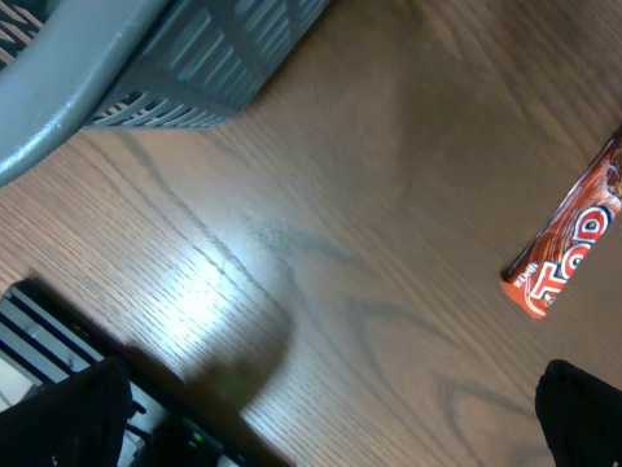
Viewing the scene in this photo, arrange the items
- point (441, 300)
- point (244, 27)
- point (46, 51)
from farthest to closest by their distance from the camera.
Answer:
point (441, 300) > point (244, 27) > point (46, 51)

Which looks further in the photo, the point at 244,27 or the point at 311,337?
the point at 311,337

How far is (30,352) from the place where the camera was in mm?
382

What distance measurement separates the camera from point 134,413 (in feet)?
1.209

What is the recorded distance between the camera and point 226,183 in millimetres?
372

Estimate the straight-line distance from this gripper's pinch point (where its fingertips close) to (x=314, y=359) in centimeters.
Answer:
30.2

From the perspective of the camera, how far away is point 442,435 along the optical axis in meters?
0.386

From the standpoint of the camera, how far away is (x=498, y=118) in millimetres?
351

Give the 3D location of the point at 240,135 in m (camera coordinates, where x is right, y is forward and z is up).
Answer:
(-0.060, 0.367, 0.084)

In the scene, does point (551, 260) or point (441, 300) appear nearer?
point (551, 260)

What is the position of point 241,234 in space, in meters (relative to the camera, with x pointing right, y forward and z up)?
(-0.061, 0.377, -0.001)

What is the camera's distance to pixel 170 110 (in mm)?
199

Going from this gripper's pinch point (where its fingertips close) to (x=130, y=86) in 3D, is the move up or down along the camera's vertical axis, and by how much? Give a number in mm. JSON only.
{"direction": "up", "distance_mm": 81}

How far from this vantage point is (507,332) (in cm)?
37.2

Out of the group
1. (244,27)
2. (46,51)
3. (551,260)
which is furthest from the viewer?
(551,260)

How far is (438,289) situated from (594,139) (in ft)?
0.611

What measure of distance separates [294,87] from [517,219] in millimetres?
225

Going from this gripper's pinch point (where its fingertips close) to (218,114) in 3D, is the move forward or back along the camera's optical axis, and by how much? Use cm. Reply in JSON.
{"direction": "forward", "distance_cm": 18.0}

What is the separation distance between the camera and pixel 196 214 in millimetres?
377

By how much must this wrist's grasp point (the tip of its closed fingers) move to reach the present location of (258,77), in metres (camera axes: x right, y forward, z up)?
(-0.040, 0.198, 0.142)

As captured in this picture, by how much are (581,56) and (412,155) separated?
16.4 centimetres

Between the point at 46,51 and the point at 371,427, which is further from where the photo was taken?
the point at 371,427

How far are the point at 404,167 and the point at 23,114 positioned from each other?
0.996ft

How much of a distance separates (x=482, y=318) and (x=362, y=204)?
150 mm

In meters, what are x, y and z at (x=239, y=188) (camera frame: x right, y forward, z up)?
(-0.062, 0.372, 0.039)

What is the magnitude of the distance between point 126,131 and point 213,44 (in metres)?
0.234

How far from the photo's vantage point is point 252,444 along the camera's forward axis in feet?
1.310
